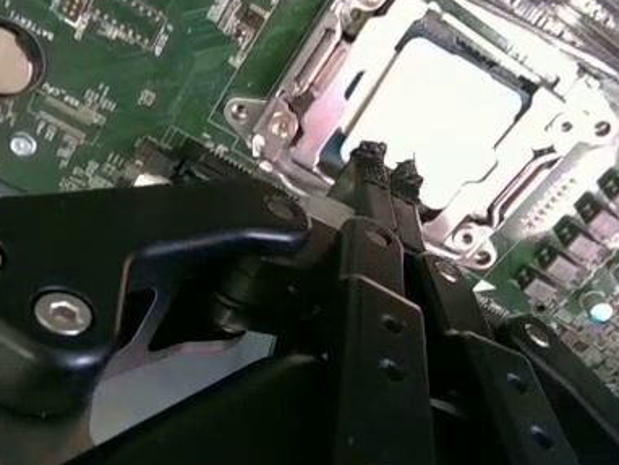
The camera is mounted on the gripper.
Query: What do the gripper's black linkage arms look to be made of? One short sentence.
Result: They look like black-coated metal.
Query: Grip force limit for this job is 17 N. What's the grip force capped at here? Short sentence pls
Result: Grip force is capped at 17 N.
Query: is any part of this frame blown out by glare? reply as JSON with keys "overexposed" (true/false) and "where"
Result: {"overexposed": true, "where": "the flat square surface in the socket"}
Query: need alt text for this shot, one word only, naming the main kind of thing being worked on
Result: Electronics
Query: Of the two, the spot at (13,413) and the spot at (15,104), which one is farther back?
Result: The spot at (15,104)
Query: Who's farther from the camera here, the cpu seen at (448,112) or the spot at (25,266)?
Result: The cpu seen at (448,112)
